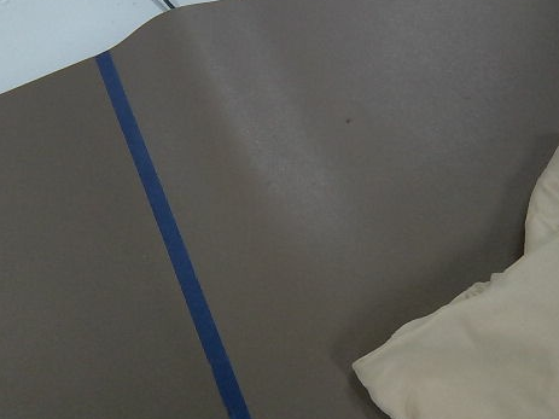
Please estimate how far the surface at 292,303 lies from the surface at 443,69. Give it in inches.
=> 6.6 inches
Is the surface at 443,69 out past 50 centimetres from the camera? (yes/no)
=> No
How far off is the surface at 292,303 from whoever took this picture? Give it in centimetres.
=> 29.7 centimetres
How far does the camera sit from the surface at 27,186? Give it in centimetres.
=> 34.2 centimetres
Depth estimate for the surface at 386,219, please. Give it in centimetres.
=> 30.7 centimetres
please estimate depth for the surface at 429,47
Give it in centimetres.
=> 34.2 centimetres
